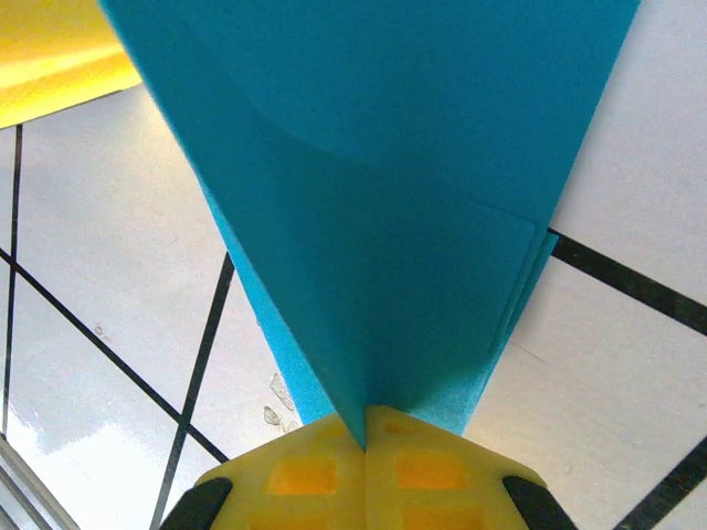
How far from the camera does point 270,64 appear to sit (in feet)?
0.269

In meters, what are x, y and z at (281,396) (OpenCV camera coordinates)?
(-0.019, 0.033, 0.112)

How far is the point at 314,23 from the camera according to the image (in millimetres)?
79

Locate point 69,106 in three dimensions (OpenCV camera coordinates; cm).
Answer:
(-6.1, -3.5, 9.3)

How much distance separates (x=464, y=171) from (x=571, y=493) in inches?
2.47

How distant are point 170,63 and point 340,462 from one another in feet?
0.259

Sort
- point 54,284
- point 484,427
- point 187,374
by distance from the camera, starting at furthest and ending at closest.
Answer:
point 54,284 → point 187,374 → point 484,427

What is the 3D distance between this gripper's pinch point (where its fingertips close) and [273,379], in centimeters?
3.0

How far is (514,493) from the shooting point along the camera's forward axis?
0.059 m

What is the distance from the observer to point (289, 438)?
0.076 meters

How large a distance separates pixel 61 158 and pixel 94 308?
0.163 ft

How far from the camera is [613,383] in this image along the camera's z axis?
2.89 inches

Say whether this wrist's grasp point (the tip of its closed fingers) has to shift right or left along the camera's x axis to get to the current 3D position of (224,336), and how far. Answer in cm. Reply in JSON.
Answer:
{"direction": "left", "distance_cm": 3.7}

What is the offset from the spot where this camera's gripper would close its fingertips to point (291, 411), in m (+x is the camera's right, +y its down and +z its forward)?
(-0.018, 0.002, 0.018)

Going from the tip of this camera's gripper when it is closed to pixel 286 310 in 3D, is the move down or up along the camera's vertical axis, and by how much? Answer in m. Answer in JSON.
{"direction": "up", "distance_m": 0.026}

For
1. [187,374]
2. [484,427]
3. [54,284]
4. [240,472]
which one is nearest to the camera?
[240,472]

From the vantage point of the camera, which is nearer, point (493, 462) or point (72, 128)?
point (493, 462)

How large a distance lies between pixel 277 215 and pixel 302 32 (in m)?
0.034

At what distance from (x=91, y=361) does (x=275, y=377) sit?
85 mm

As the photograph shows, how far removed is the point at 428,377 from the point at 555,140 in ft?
0.162

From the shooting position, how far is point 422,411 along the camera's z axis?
92mm

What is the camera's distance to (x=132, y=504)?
0.162m

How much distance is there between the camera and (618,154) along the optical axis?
66 mm

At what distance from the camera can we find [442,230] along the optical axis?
0.080m

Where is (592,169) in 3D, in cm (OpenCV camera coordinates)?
(3.8, -1.6, 6.8)

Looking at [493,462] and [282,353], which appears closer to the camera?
[493,462]

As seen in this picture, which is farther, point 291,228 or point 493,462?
point 291,228
